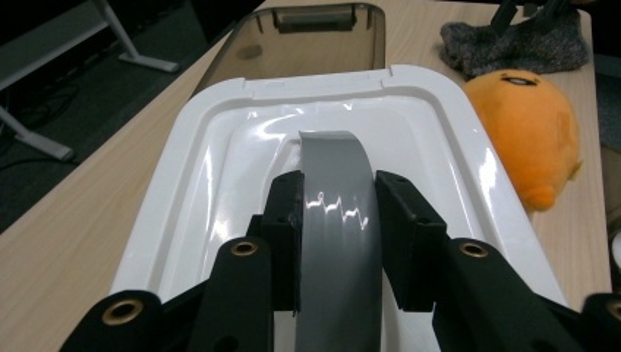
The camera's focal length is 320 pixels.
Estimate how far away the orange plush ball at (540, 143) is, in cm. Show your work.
Real size ~ 11.4 cm
Endpoints: (504, 70), (563, 188)
Size in pixels = sqrt((563 - 504)**2 + (188 - 70)**2) = 132 px
Depth = focal length * real size / size in pixels = 320 * 11.4 / 132 = 27.6 cm
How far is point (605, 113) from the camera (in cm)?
122.2
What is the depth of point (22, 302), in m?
0.318
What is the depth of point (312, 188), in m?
0.100
